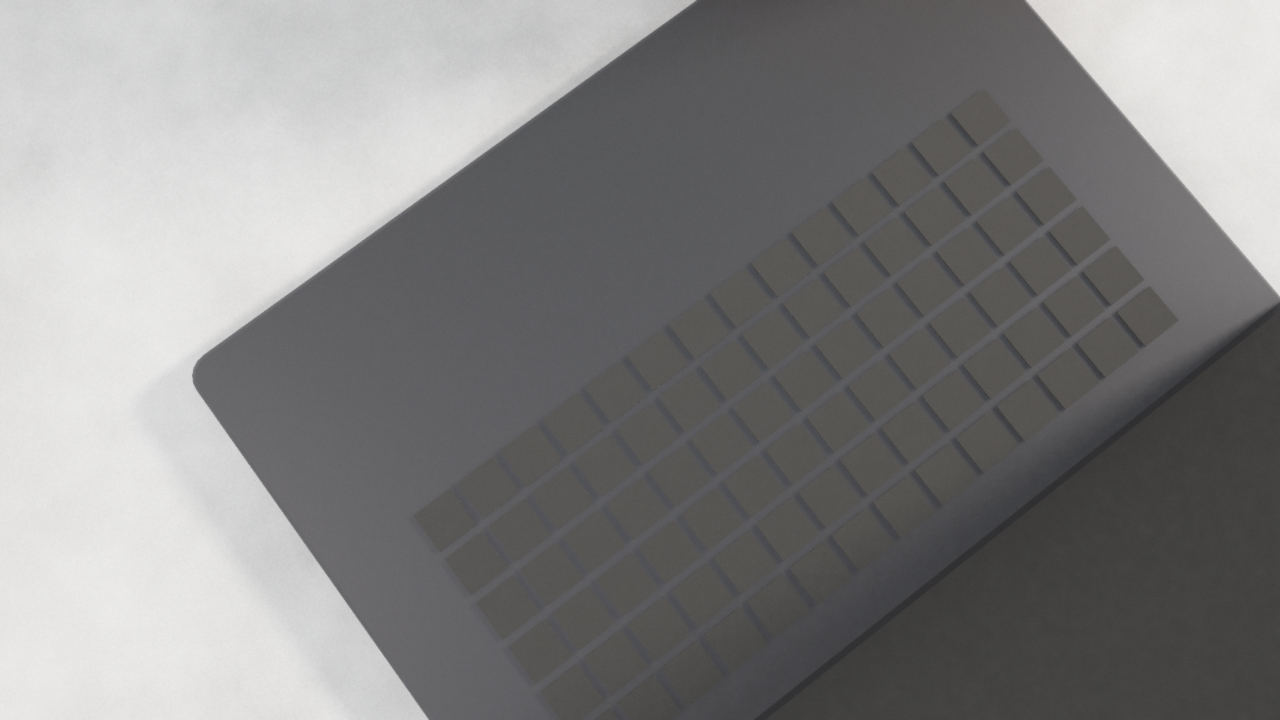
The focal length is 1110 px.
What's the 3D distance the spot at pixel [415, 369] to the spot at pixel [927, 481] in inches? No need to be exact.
The spot at pixel [415, 369] and the spot at pixel [927, 481] sit about 7 in from each other.
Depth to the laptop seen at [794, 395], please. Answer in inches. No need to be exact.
In this image, the depth of the laptop seen at [794, 395] is roughly 16 in.
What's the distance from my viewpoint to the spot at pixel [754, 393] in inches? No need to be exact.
As far as I can tell, the spot at pixel [754, 393] is 16 in from the camera.
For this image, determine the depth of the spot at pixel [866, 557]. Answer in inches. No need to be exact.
The spot at pixel [866, 557] sits 15 in from the camera.
